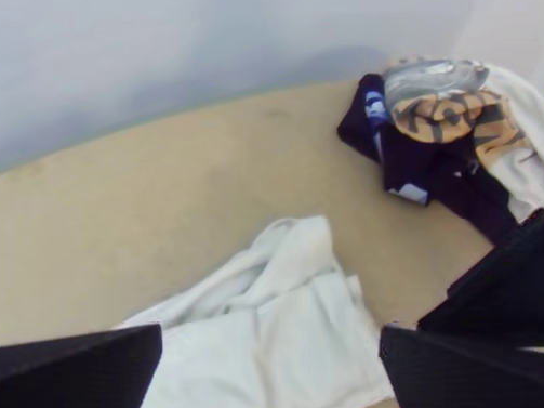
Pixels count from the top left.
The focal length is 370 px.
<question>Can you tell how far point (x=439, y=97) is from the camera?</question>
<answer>approx. 34.7 cm</answer>
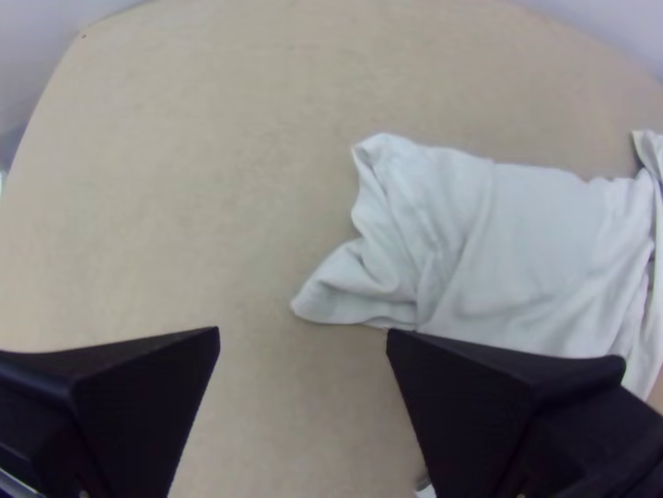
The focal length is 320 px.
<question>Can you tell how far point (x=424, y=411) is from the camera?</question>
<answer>approx. 8.2 cm</answer>
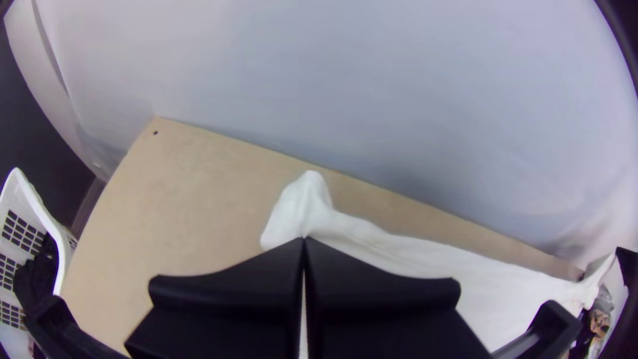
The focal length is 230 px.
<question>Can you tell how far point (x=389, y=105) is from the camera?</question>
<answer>approx. 18.4 cm</answer>
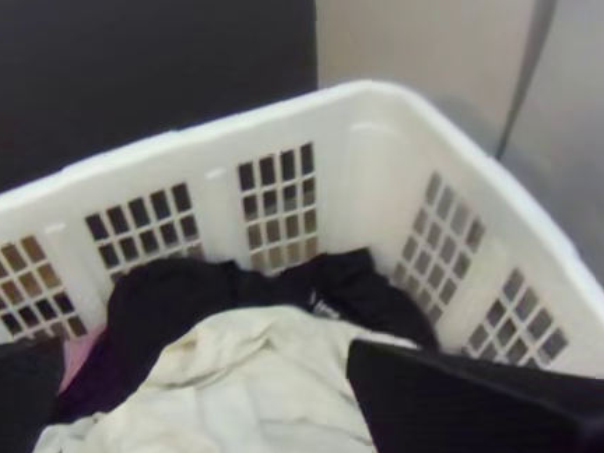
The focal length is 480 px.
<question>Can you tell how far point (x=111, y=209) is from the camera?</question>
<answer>approx. 41.3 cm</answer>
